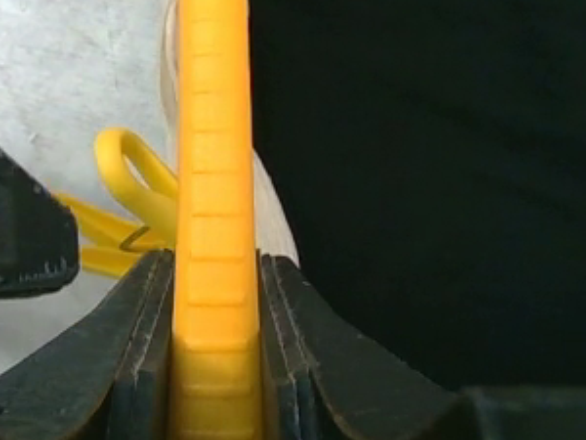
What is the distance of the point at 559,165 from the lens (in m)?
0.265

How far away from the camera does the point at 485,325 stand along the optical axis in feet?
0.812

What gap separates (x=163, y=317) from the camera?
0.348 feet

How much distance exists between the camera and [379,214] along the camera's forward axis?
27.0 cm

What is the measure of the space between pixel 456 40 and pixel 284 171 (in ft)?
0.271

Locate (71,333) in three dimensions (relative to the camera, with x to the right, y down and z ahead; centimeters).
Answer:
(-2.9, 1.5, 9.9)

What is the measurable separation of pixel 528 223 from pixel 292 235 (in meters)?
0.078

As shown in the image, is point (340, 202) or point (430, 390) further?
point (340, 202)

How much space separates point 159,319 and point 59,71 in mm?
245

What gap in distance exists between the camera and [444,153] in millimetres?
275

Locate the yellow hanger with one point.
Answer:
[208,49]

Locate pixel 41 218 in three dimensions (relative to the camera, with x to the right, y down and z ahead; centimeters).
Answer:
(-4.2, 0.0, 12.6)

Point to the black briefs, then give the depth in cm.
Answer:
[516, 130], 27.3 cm

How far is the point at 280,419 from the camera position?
2.85 inches

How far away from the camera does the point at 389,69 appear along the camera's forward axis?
292mm

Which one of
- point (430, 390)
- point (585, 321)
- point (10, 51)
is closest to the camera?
point (430, 390)

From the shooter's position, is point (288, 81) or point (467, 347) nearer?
point (467, 347)

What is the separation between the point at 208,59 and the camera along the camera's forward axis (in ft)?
0.388
